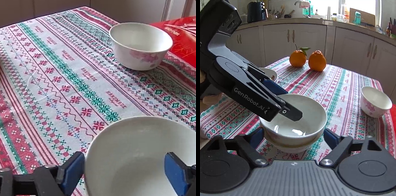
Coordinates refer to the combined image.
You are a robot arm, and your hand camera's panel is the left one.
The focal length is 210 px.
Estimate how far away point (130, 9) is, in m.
0.985
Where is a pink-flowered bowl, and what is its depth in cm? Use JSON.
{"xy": [141, 44], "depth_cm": 39.0}
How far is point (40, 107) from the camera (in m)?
0.273
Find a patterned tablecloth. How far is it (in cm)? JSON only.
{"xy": [60, 92], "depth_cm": 29.9}
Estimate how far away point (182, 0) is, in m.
0.756
